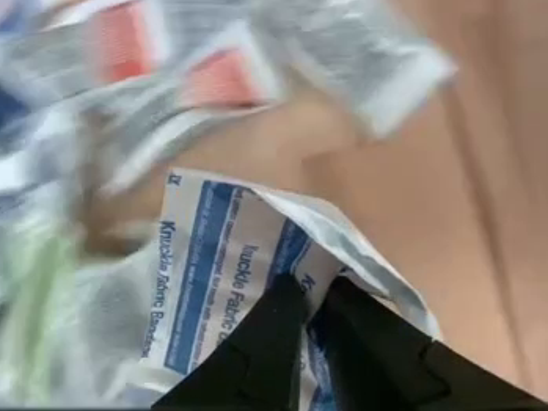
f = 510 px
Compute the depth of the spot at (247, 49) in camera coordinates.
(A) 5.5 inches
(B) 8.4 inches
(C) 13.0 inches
(A) 5.5 inches
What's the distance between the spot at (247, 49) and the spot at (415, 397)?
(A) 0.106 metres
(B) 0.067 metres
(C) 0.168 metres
(A) 0.106 metres
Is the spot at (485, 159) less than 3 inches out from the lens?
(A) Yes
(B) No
(B) No
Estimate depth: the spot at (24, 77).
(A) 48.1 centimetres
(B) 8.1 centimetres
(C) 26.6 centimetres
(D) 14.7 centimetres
(D) 14.7 centimetres
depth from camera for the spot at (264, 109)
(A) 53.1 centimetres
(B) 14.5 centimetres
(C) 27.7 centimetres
(B) 14.5 centimetres
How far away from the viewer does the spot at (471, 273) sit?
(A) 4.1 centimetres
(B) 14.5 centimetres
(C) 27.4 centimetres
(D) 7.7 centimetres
(B) 14.5 centimetres
